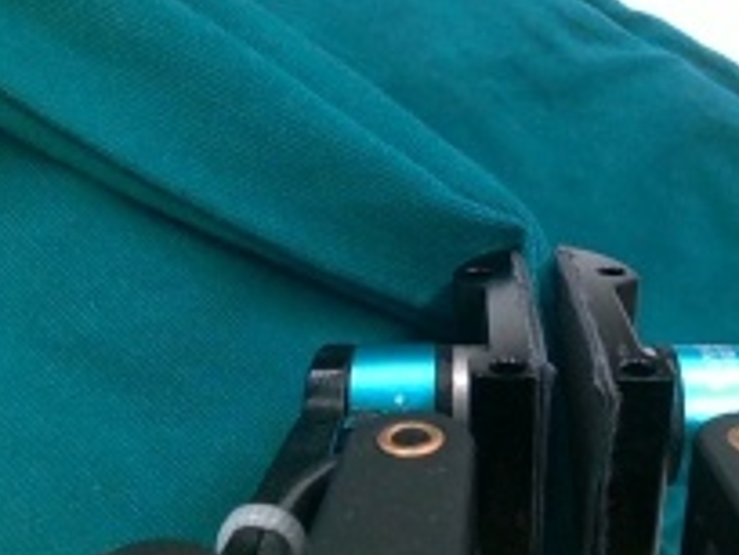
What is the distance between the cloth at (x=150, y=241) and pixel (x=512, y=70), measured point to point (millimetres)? approx. 113 millimetres
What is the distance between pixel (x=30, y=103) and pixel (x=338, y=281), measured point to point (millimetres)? approx. 71 millimetres
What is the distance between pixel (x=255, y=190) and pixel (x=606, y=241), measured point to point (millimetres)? approx. 84 millimetres
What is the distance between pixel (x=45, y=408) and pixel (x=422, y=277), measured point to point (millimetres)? approx. 71 millimetres
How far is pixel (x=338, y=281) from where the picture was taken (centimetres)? approx. 16.3 centimetres
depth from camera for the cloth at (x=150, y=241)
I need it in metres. approx. 0.163 metres
